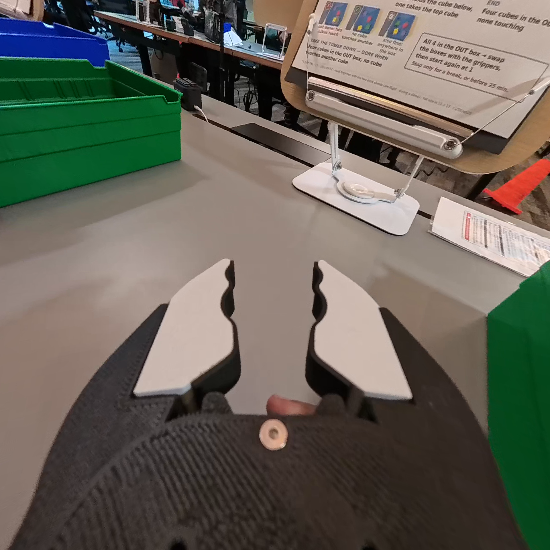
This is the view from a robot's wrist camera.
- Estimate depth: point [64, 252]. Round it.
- It's roughly 10 inches from the lens.
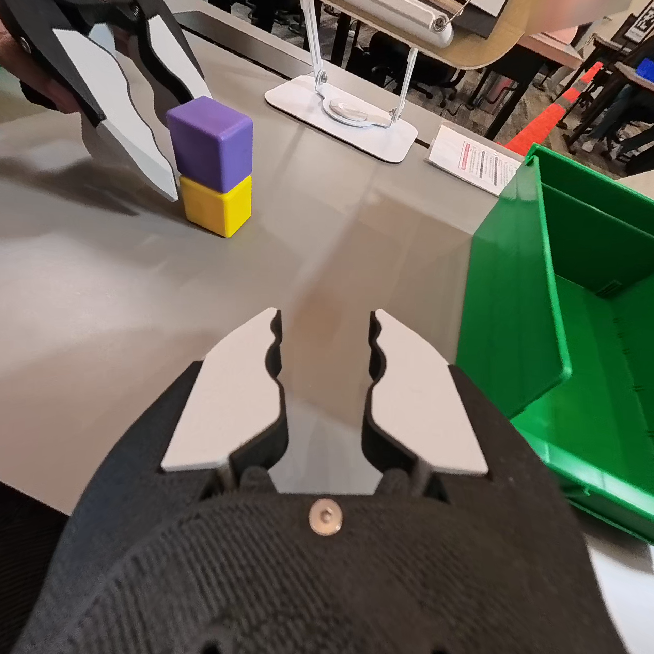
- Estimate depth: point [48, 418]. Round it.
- It's roughly 6 inches from the lens.
